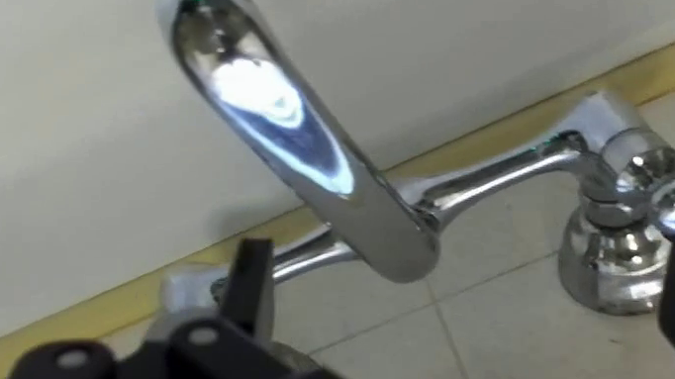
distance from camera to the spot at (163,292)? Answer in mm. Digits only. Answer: 337
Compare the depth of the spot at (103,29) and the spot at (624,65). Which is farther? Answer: spot at (103,29)
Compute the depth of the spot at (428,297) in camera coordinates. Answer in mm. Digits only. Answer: 421
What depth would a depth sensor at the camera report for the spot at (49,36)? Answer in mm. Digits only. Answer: 574
